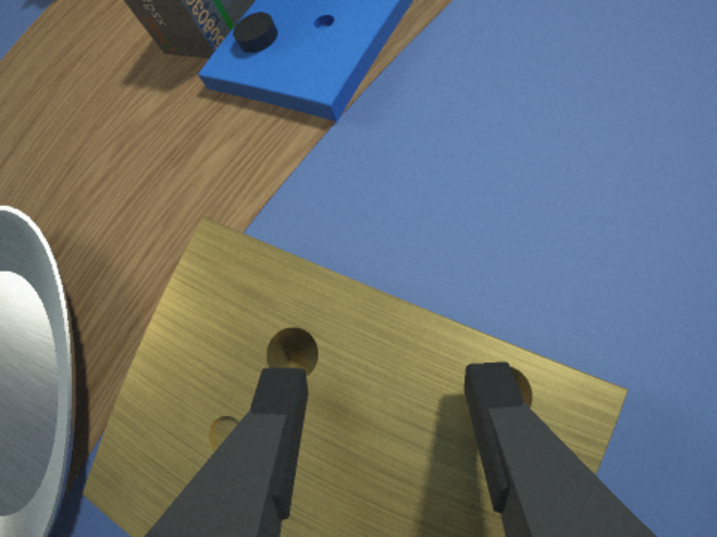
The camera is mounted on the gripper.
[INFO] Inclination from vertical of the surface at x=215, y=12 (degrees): 0°
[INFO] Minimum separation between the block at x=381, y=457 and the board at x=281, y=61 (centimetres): 6.2 cm
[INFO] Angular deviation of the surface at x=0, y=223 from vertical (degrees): 48°
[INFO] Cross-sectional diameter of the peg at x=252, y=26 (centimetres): 1.9 cm
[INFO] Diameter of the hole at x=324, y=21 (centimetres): 1.0 cm
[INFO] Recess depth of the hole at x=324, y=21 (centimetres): 0.5 cm
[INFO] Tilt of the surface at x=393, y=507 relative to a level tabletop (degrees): 0°
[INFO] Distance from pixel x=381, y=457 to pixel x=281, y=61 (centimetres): 16.2 cm
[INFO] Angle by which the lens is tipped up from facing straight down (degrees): 21°
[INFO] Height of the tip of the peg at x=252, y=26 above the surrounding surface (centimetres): 0.8 cm
